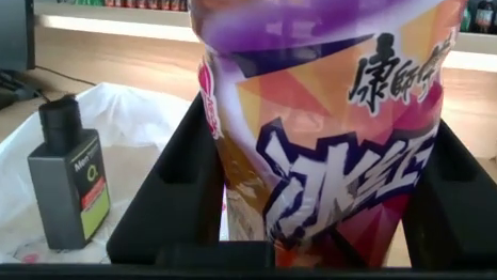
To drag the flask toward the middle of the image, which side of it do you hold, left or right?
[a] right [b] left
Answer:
a
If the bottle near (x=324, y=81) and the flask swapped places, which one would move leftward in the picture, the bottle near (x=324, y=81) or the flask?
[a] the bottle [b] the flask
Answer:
a
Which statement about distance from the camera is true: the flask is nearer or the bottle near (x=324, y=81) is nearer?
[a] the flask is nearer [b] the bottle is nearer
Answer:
b
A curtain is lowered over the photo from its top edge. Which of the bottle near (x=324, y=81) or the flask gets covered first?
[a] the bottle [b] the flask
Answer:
a
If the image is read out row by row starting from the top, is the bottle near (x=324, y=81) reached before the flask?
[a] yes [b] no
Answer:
a
